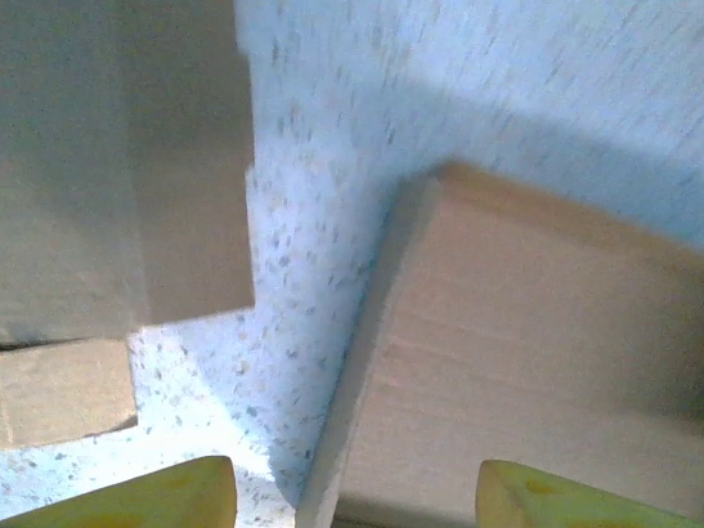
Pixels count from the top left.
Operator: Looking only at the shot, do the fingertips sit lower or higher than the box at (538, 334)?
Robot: lower
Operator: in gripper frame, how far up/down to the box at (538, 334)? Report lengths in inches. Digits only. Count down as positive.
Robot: 1.5
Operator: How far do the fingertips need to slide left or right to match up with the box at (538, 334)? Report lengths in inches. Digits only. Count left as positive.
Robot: -3.1
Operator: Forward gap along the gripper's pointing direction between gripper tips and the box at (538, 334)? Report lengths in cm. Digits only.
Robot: 12.0
